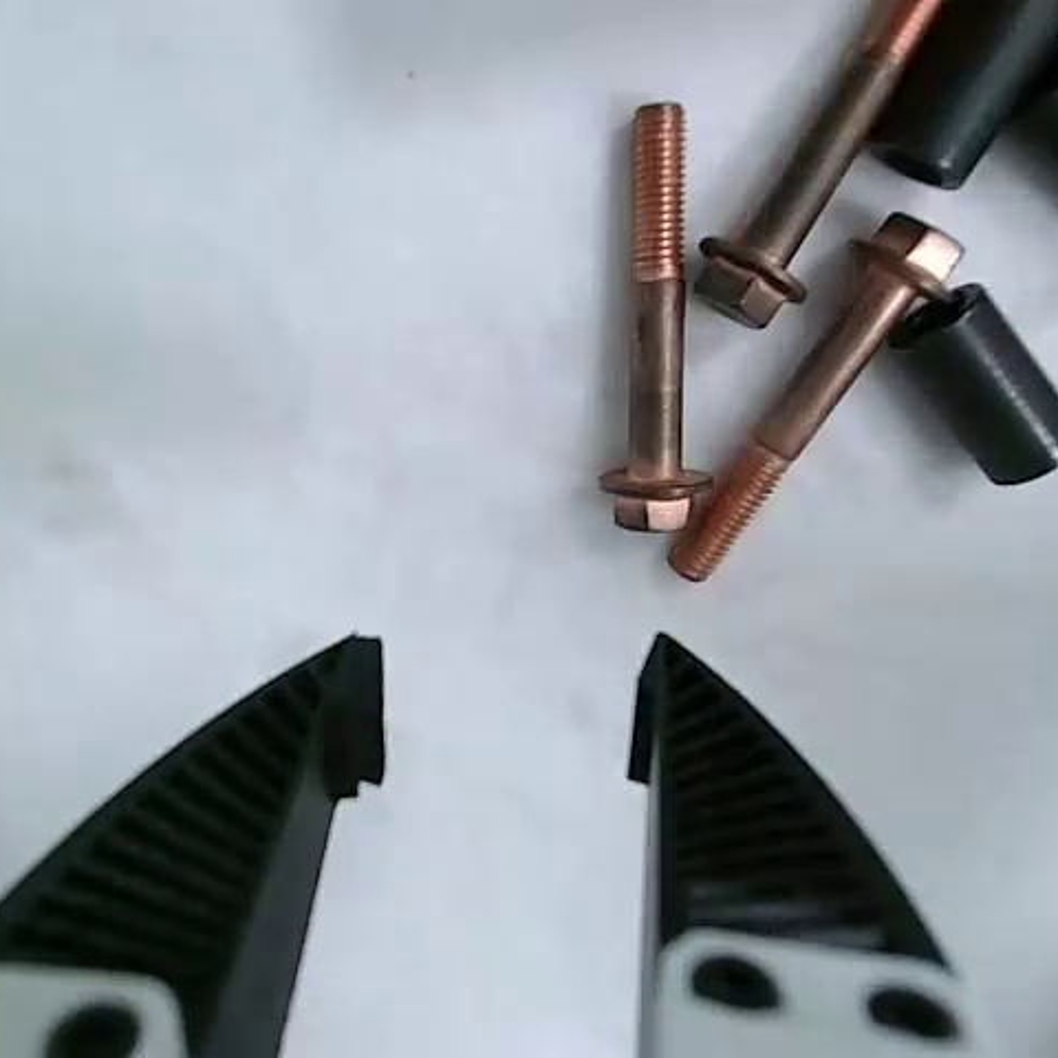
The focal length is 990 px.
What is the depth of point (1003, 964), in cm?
22.5
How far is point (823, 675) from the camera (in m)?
0.209
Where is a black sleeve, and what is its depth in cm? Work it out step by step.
Pixel: (1003, 397)
Opposite edges: (928, 305), (1048, 473)
Size in pixels = √((1048 - 928)² + (473 - 305)²) = 206 px
Physical size ≈ 3.8 cm
Depth = focal length · physical size / size in pixels = 990 · 3.8 / 206 = 18.3 cm
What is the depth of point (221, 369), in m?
0.197
